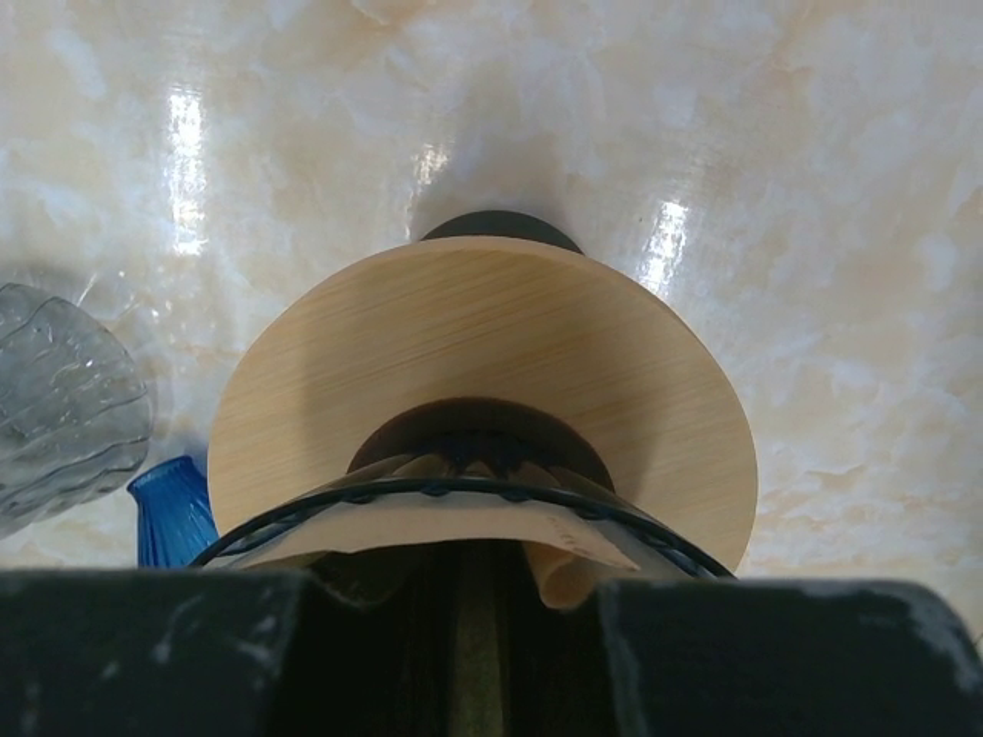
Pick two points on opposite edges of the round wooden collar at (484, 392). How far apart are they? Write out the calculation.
Actual span ~ 10.8 cm
Edge pixels: (233, 375), (740, 411)
Span in the image = sqrt((740 - 233)**2 + (411 - 375)**2) = 508 px
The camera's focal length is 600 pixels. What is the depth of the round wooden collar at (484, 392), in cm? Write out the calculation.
Distance from the camera = focal length * actual span / span in the image = 600 * 10.8 / 508 = 12.8 cm
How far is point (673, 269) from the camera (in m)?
0.253
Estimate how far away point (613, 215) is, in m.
0.244
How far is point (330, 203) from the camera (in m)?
0.247
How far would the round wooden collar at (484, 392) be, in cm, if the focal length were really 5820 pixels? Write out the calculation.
Distance from the camera = focal length * actual span / span in the image = 5820 * 10.8 / 508 = 123.7 cm
